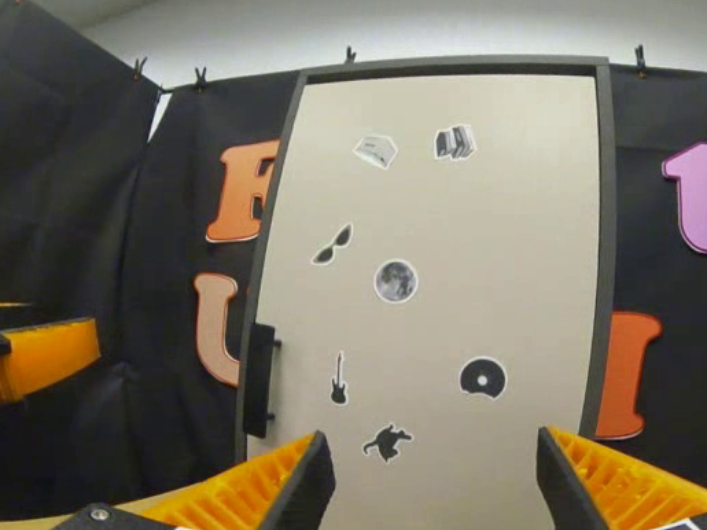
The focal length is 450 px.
Prompt: What's the distance from my viewpoint to the surface at 120,113?
(A) 259.8 centimeters (B) 56.5 centimeters (C) 121.2 centimeters
Response: (C) 121.2 centimeters

Prompt: Taking depth into account, what's the distance between the surface at 510,387 and the handle at 260,379?
(A) 25.7 centimeters (B) 6.3 centimeters (C) 16.1 centimeters (D) 10.1 centimeters
Response: (A) 25.7 centimeters

Prompt: the camera and the handle at 260,379 less than 110 centimeters apart?
(A) Yes (B) No
Response: (A) Yes

Prompt: Determine the additional camera distance of the surface at 475,44 over the surface at 365,109.
(A) 57.3 centimeters (B) 93.6 centimeters (C) 152.7 centimeters
Response: (B) 93.6 centimeters

Prompt: how much further is the surface at 663,363 than the surface at 510,387 from the cam
(A) 6.0 centimeters (B) 37.3 centimeters (C) 20.2 centimeters (D) 11.0 centimeters
Response: (B) 37.3 centimeters

Prompt: depth of the surface at 654,306
(A) 158.9 centimeters (B) 317.4 centimeters (C) 79.6 centimeters
Response: (C) 79.6 centimeters

